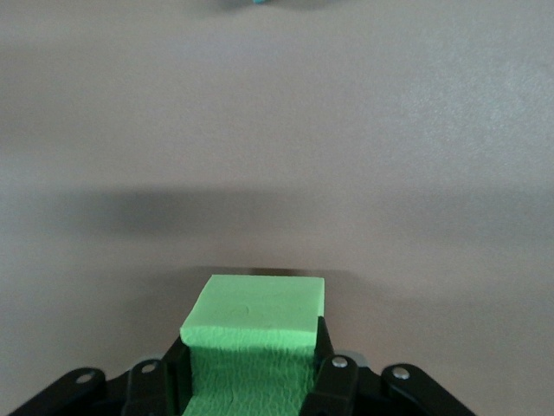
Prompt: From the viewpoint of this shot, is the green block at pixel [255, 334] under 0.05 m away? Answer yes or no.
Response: no

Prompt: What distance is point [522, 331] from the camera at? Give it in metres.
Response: roughly 0.195 m

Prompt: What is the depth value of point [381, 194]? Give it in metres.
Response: roughly 0.195 m

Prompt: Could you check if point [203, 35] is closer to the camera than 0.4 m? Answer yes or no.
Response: yes

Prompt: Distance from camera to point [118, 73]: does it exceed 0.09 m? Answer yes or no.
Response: yes

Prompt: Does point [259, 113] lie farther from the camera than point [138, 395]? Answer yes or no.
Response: yes

